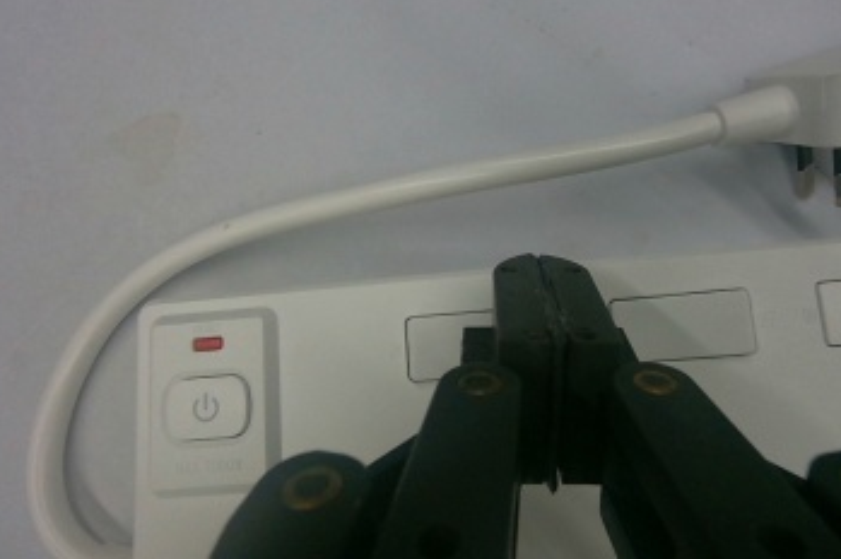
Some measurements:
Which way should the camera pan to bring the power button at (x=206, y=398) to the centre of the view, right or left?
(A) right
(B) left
B
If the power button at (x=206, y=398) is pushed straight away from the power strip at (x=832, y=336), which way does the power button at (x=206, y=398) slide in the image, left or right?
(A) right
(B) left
B
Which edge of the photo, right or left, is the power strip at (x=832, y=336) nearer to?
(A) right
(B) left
A
